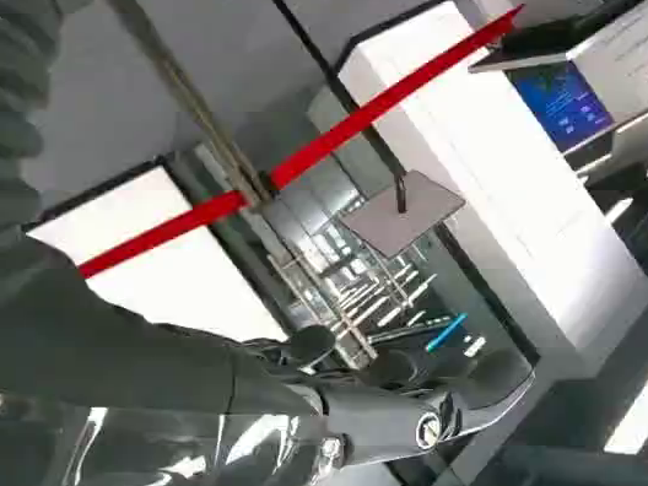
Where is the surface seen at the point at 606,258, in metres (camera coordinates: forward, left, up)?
(3.495, -1.994, -0.110)

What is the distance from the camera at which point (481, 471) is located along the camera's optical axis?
3092 millimetres

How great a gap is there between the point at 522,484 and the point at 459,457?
0.415 m

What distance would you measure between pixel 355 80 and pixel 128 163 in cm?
160.6

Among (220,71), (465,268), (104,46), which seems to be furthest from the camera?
(465,268)

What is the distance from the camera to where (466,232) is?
11.483 ft

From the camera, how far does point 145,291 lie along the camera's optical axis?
303.1cm

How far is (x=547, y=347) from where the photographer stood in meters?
3.460

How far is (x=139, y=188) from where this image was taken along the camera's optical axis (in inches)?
120.55

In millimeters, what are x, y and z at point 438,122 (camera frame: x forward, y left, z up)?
(3371, -751, 789)

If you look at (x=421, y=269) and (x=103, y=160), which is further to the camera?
(x=421, y=269)

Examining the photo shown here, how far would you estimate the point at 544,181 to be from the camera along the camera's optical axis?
137.76 inches

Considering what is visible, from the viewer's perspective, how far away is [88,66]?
2.057 m

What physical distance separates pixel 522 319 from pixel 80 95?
289.3 centimetres

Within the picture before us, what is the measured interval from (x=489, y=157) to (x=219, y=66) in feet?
5.880

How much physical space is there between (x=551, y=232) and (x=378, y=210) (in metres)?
2.334

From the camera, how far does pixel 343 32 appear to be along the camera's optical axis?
3.247m

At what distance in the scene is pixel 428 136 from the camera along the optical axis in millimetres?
3324

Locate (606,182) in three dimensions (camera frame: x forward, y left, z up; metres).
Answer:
(4.947, -2.829, 0.610)

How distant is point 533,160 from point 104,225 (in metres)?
2.689

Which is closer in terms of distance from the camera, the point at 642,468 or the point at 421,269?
the point at 642,468

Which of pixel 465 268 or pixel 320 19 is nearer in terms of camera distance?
pixel 320 19

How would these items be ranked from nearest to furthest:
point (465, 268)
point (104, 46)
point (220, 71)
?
point (104, 46)
point (220, 71)
point (465, 268)
